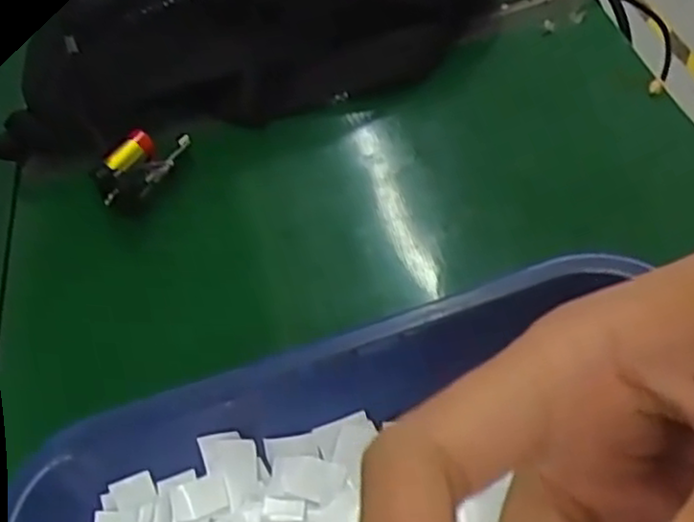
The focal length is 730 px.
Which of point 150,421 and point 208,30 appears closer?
point 150,421

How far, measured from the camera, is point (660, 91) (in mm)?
350

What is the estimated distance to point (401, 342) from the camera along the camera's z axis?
0.262 meters

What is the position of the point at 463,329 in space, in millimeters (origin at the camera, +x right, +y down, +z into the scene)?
(42, 25, 263)

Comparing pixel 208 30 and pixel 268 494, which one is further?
pixel 208 30

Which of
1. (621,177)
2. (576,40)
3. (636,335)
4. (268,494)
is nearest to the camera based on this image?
(636,335)

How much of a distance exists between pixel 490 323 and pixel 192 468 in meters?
0.121

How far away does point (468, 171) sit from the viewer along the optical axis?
349 millimetres

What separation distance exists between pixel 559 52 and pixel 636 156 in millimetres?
80

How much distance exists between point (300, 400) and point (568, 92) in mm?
209

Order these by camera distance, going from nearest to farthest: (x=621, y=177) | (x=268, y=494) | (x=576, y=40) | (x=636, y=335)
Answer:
(x=636, y=335) < (x=268, y=494) < (x=621, y=177) < (x=576, y=40)

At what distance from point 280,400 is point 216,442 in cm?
2.8

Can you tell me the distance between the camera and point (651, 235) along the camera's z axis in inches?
12.69

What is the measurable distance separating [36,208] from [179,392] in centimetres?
21.6

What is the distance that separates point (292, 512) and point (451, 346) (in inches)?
3.16

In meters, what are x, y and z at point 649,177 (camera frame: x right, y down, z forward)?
(0.137, -0.038, 0.329)

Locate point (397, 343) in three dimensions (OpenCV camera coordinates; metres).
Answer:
(0.018, 0.029, 0.261)

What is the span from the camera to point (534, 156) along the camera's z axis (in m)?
0.346

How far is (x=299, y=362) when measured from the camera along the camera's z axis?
26.1 centimetres

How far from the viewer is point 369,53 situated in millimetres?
399

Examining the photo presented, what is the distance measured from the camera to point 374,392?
26.4 cm

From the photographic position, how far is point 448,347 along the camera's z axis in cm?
26.3

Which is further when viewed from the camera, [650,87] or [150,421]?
[650,87]
